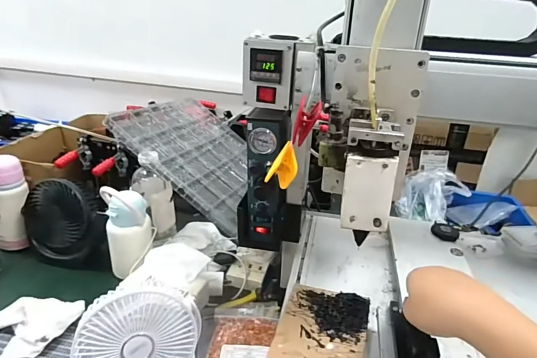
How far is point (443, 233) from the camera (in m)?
0.66
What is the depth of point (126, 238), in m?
0.67
